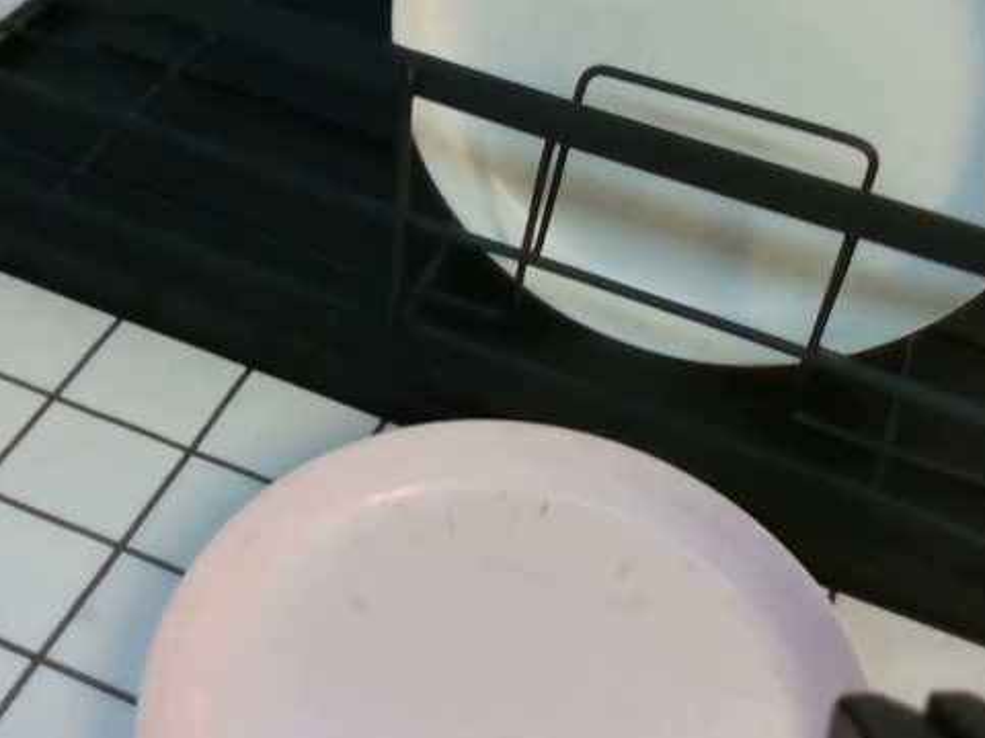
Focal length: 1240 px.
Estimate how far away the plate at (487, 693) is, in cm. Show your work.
Real span ≈ 20.1 cm
Edges: (148, 669), (858, 669)
Apparent span = 858 − 148 = 710 px
Distance from the camera = focal length × real span ÷ apparent span = 1240 × 20.1 ÷ 710 = 35.1 cm
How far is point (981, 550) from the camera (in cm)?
36.7
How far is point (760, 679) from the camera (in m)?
0.36
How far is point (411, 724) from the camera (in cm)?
34.5
